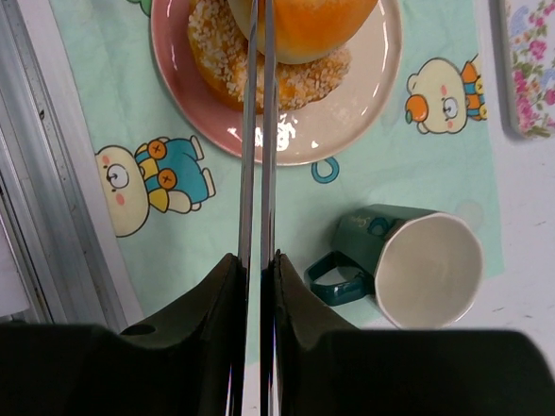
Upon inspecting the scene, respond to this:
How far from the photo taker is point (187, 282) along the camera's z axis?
1.040 feet

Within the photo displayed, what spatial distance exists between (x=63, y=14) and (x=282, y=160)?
197 mm

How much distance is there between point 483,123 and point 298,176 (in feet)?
0.647

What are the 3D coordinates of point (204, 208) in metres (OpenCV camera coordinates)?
(-0.062, 0.000, 0.313)

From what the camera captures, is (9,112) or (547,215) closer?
(9,112)

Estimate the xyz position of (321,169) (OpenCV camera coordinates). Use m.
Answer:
(0.039, -0.034, 0.333)

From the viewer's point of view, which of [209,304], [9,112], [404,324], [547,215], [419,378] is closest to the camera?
[419,378]

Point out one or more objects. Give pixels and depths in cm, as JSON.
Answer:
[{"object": "metal rail", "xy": [17, 130], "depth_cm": 27.4}]

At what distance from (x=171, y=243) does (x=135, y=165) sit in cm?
7.0

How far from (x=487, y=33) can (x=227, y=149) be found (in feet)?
0.898

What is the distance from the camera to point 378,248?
0.817ft

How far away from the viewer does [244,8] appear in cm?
19.3

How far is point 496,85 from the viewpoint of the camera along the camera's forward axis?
0.367 m

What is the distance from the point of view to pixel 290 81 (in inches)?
9.20

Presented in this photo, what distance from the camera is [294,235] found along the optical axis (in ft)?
1.098

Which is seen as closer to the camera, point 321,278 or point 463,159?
point 321,278

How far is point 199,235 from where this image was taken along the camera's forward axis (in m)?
0.315

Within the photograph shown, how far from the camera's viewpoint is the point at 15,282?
0.282m
